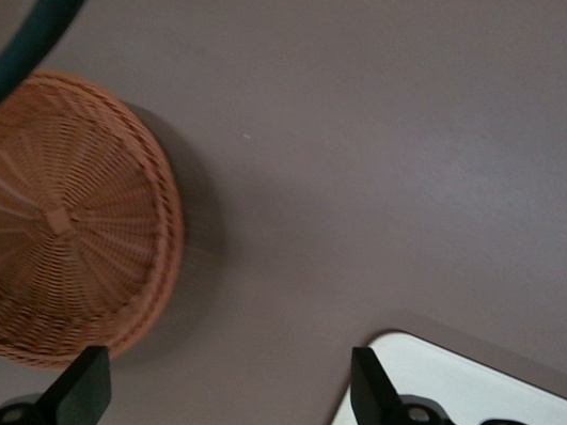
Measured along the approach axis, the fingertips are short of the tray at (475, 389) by 212mm.
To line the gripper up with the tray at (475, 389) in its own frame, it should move 218mm to the right and 150mm down.
